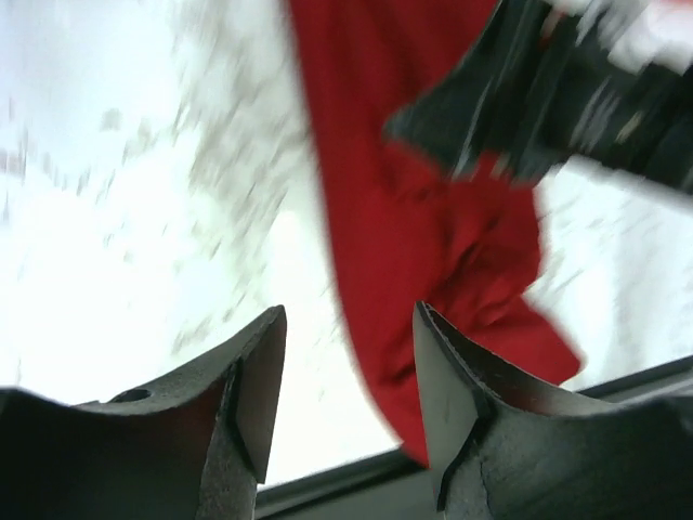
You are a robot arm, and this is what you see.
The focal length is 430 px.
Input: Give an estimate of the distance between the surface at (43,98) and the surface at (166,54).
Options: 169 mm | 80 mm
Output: 80 mm
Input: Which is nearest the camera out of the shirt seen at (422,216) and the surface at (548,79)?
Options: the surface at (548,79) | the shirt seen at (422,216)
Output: the surface at (548,79)
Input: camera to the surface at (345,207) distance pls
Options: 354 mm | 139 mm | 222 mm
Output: 354 mm
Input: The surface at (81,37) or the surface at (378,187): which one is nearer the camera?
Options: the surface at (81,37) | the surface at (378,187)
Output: the surface at (81,37)
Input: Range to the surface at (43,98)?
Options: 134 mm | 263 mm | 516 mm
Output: 263 mm
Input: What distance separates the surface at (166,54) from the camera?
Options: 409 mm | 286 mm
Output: 286 mm
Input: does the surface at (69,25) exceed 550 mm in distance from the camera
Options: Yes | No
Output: No
